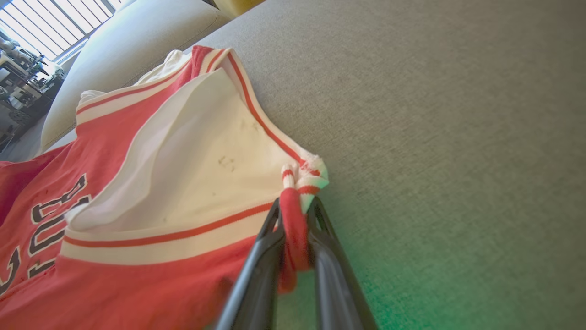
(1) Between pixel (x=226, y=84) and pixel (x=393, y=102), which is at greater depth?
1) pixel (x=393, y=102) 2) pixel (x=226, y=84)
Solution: 2
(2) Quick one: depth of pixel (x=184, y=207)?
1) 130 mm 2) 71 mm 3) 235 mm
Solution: 1
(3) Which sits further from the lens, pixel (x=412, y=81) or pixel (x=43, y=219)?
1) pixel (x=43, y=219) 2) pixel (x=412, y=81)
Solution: 1
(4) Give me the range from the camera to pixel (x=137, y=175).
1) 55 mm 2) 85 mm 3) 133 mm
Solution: 3
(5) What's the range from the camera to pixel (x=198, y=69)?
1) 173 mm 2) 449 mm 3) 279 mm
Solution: 1
